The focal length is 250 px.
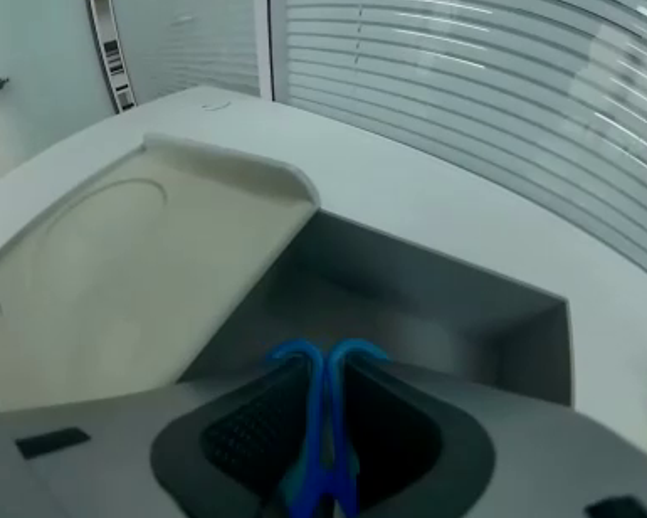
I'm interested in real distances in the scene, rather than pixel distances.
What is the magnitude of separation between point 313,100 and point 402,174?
261mm

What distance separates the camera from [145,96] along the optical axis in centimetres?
85.0

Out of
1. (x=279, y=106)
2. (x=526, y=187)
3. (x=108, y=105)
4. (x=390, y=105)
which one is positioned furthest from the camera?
(x=108, y=105)

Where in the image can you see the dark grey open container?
(429, 313)

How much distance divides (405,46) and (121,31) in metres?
1.231

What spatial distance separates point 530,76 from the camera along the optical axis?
0.203 m

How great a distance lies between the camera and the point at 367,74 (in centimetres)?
33.0

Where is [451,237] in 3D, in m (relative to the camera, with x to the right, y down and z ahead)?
(0.122, -0.019, 0.228)

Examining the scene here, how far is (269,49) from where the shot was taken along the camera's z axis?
36.5 centimetres

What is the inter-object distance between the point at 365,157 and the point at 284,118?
0.549 feet

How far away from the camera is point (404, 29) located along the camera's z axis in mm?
252

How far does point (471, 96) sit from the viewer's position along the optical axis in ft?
0.869

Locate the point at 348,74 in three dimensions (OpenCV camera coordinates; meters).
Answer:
(0.042, -0.295, 0.347)

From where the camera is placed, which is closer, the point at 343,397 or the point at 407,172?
the point at 343,397

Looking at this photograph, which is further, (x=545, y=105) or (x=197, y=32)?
(x=197, y=32)

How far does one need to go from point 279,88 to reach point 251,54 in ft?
0.316

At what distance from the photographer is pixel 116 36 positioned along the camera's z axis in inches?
27.44

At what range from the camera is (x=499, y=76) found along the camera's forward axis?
22.6 centimetres
